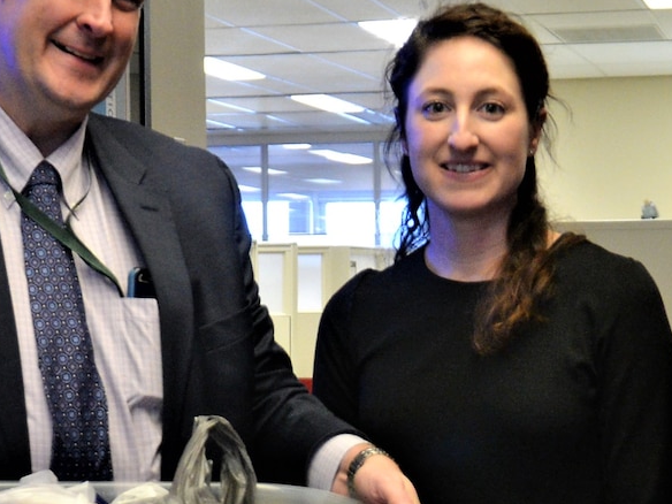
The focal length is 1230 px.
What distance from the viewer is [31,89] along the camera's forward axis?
1144 mm

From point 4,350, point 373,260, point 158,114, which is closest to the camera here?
point 4,350

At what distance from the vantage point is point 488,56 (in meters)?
1.52

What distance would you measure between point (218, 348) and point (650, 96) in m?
11.0

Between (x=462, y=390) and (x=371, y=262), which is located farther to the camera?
(x=371, y=262)

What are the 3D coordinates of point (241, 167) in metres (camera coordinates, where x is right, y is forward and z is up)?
(-1.17, 15.16, 1.04)

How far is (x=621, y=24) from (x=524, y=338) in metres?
7.96

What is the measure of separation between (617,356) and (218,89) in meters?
10.3

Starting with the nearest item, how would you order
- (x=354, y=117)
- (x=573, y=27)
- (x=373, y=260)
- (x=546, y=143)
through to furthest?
(x=546, y=143), (x=373, y=260), (x=573, y=27), (x=354, y=117)

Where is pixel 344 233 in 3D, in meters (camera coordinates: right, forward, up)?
(0.11, 15.49, 0.24)

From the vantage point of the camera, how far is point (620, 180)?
11760 mm

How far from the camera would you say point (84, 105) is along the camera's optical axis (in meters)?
1.15

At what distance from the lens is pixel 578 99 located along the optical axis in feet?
38.9

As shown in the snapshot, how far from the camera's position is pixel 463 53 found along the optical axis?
4.96 feet

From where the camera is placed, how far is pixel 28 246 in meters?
1.10

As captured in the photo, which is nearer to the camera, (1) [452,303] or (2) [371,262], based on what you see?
(1) [452,303]

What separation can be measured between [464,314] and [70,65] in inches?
23.4

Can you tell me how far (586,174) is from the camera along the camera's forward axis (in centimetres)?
1187

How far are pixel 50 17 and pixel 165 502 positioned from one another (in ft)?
1.63

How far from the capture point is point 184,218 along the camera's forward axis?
1.23 meters

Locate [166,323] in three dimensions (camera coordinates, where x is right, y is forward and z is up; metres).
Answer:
(-0.16, 1.13, -0.07)

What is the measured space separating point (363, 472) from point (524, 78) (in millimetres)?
686

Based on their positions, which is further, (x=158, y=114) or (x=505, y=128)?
(x=158, y=114)
